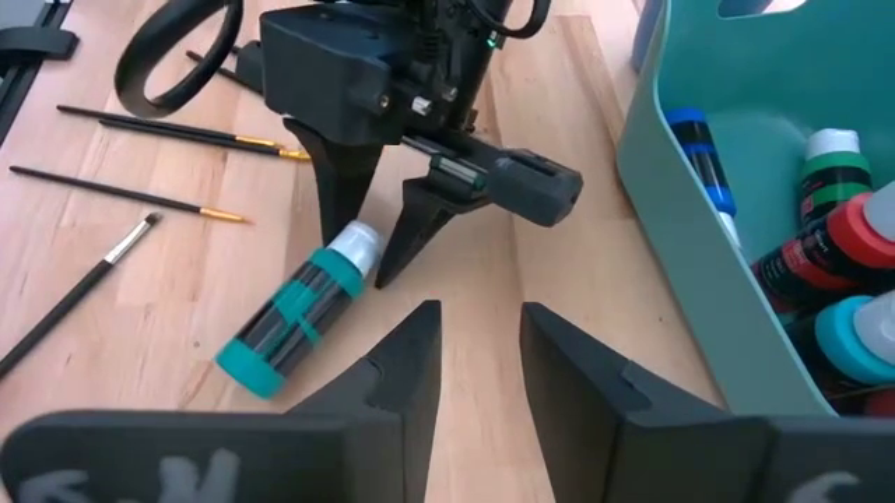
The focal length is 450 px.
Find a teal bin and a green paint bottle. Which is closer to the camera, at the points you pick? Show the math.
Teal bin: at (785, 71), depth ~ 29.4 cm
Green paint bottle: at (277, 337), depth ~ 21.2 cm
Comparison: 21.2 < 29.4
Closer: green paint bottle
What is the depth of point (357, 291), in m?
0.24
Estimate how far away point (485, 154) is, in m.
0.20
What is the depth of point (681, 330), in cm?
25.4
